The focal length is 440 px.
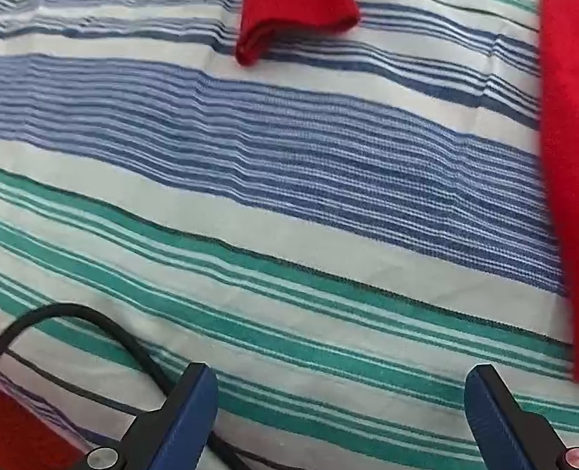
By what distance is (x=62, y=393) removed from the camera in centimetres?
11.9

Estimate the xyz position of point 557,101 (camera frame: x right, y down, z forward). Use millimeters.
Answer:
(101, -53, 138)

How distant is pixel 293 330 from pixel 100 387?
63mm

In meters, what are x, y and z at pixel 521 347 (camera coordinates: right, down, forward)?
(0.067, 0.033, 0.111)

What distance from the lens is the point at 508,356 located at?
0.110 m

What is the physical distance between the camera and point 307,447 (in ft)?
0.362

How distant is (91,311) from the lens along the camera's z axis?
0.125 m

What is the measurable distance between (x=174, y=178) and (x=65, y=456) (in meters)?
0.111

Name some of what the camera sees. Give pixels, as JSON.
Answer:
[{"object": "black cable", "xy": [64, 309]}]

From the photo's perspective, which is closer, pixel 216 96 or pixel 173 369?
pixel 173 369

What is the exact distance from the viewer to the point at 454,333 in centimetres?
11.5

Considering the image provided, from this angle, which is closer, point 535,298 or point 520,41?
point 535,298

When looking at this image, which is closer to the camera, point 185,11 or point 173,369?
point 173,369

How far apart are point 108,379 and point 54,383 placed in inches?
0.84

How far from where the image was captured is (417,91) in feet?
0.492

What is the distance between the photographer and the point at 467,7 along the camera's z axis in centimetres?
16.4

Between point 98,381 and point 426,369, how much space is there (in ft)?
0.321

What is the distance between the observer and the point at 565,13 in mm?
157
